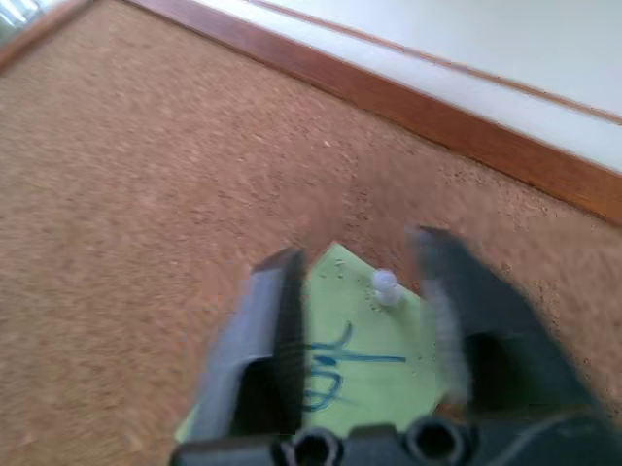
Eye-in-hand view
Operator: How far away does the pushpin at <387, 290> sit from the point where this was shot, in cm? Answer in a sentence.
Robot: The distance from the camera to the pushpin at <387, 290> is 12 centimeters.
